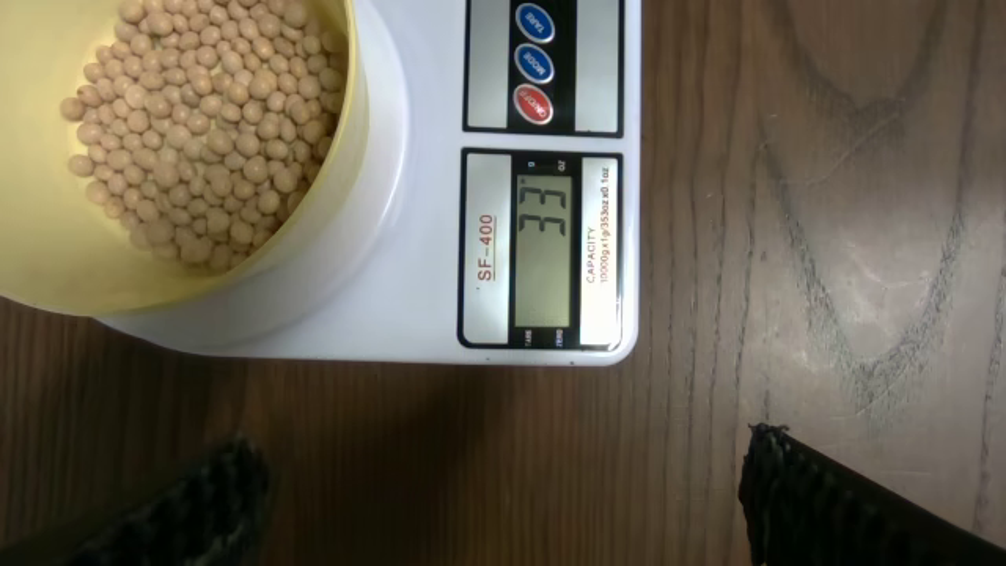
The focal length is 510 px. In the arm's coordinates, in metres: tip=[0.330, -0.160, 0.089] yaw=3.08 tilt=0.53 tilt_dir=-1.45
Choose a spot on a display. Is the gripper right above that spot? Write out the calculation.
Display: pixel (546, 250)
Where the gripper would land: (529, 391)
Error right in the image ≈ 0.007 m
Error up in the image ≈ 0.051 m
Image right, in the arm's axes = (cos(yaw), sin(yaw)) = (cos(3.08), sin(3.08)) = (-0.998, 0.062)
Image up, in the arm's axes = (-sin(yaw), cos(yaw)) = (-0.062, -0.998)
Move = error right * image right + error up * image up = 0.007 * (-0.998, 0.062) + 0.051 * (-0.062, -0.998) = (-0.010, -0.050) m
Target = tip + move = (0.330, -0.160) + (-0.010, -0.050) = (0.320, -0.210) m
Distance to move = sqrt((-0.010)^2 + (-0.050)^2) = 0.051 m
Lined up (within 0.02 m)? 0.051 >= 0.02, so no
